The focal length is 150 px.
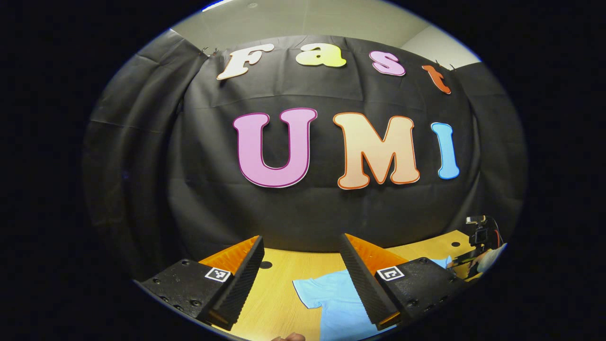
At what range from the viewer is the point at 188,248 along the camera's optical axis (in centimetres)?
50.8

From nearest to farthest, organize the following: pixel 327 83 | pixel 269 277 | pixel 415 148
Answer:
pixel 269 277, pixel 415 148, pixel 327 83

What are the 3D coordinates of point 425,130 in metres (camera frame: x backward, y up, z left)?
(-0.448, 0.201, -0.511)

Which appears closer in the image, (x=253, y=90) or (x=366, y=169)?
(x=366, y=169)

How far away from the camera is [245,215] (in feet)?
1.788

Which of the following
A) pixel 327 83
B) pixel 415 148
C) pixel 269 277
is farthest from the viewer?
pixel 327 83

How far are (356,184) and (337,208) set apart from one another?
111 mm

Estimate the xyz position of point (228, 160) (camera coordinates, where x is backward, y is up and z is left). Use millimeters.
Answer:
(-537, 54, 286)

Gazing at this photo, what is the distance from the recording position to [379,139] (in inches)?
18.54

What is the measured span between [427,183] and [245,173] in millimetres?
707

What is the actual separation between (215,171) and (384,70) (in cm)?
93.8

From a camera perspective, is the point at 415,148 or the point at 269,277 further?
the point at 415,148

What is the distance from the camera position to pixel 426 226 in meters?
0.445

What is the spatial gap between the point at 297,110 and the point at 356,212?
18.02 inches

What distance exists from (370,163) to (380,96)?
1.103 feet

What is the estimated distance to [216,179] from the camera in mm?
539

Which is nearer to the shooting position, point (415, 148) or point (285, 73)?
point (415, 148)

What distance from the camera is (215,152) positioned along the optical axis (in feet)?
1.772

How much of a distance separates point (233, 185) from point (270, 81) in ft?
1.720

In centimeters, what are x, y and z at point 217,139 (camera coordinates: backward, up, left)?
(-54.2, 15.6, 35.4)

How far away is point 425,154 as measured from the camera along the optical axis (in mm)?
446

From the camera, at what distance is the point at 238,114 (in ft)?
1.770

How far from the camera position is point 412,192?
0.454m
